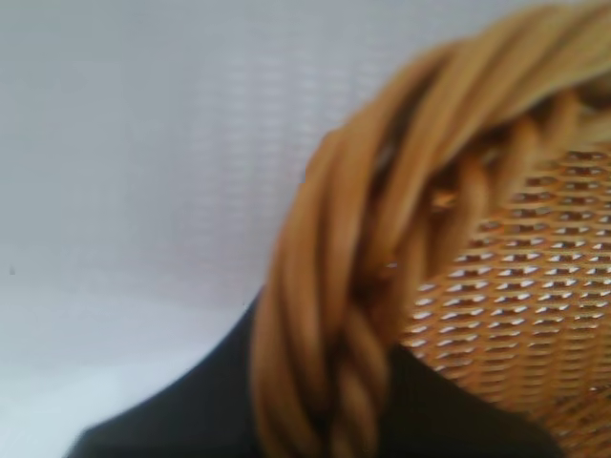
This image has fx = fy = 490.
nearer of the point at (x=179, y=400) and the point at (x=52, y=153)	the point at (x=179, y=400)
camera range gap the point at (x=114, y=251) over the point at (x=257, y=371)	98 millimeters
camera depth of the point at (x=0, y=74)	144 millimeters
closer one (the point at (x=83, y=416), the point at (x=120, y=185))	the point at (x=120, y=185)
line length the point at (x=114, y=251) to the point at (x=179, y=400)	120 millimeters
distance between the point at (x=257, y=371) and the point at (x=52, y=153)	116 millimeters
